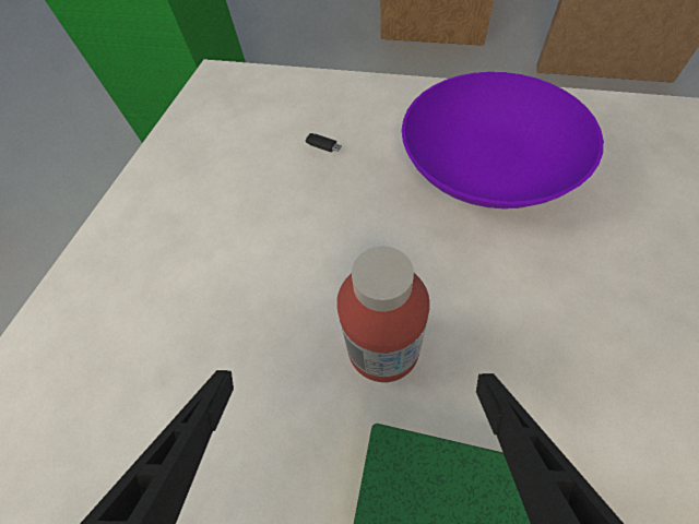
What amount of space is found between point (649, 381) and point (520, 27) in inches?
75.61

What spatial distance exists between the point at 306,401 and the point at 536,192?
0.249 metres

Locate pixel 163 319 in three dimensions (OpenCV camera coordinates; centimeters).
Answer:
(-14.6, 4.5, 30.4)

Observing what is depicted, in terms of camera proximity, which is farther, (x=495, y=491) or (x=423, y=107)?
(x=423, y=107)

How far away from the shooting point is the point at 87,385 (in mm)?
281

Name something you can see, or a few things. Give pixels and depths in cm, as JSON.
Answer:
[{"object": "sponge", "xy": [435, 481], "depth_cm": 20.3}, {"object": "bottle", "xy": [383, 314], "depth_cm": 19.4}, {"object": "plug", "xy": [322, 142], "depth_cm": 38.3}, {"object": "bowl", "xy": [501, 139], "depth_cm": 37.2}]

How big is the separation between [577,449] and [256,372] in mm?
211

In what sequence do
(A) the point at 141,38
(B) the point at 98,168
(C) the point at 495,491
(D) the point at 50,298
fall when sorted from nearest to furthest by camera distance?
(C) the point at 495,491 → (D) the point at 50,298 → (A) the point at 141,38 → (B) the point at 98,168

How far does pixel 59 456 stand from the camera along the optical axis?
257 millimetres

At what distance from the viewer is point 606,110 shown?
1.267 feet

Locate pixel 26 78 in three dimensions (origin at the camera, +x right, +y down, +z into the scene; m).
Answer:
(-1.509, -0.860, 1.821)

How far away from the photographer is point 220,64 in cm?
48.2

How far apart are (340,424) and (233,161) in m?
0.272

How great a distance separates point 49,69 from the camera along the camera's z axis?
6.052 ft

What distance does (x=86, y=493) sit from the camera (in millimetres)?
244

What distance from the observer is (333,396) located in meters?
0.264

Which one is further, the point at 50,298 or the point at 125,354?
the point at 50,298

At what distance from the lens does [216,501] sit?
0.777ft
